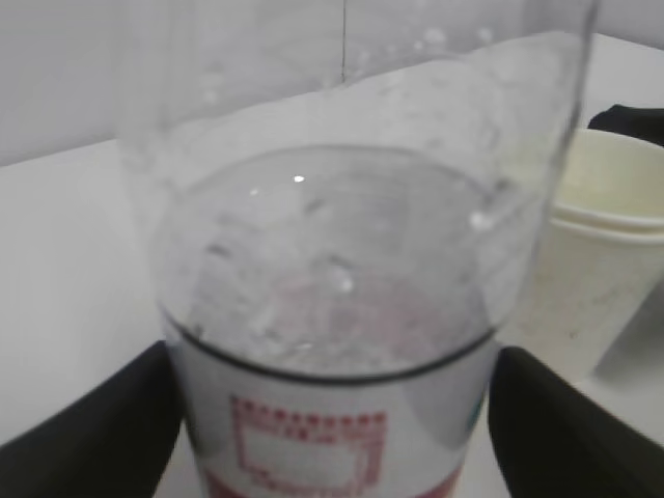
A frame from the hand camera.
How much distance separates the camera from the spot at <21, 320> in cm? Return JSON.
Answer:
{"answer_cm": 20.8}
Which is at less depth: the spot at <582, 481> or the spot at <74, 114>? Return JSON.
Answer:
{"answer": "spot at <582, 481>"}
Of the spot at <617, 355> and the spot at <614, 478>, which lies nearer to the camera? Return JSON.
Answer:
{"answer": "spot at <614, 478>"}
How far is the spot at <111, 460> from me, looking through this camera in cm? Return JSON.
Answer:
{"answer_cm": 7.3}
Measure how far the spot at <83, 359> and the spot at <617, 355> are from each other. Use cm. Return JSON.
Answer:
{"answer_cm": 23.7}
please estimate depth for the spot at <83, 359>
Use cm. Return JSON.
Answer:
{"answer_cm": 19.6}
Distance, the spot at <614, 478> to the spot at <582, 481> in cm? Return JSON.
Answer:
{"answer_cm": 0.5}
